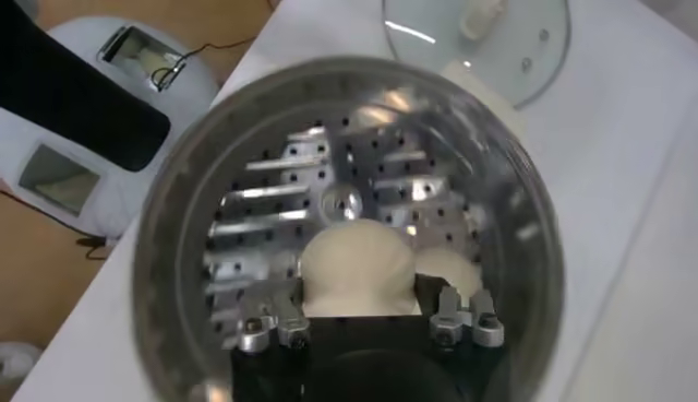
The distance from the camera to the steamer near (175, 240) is 28 centimetres.
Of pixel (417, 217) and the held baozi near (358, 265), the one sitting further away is pixel (417, 217).
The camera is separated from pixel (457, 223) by 33 centimetres.
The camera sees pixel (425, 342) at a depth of 15 centimetres.
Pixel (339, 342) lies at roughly 15 centimetres from the camera.
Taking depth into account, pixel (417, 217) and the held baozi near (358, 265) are 12 centimetres apart.
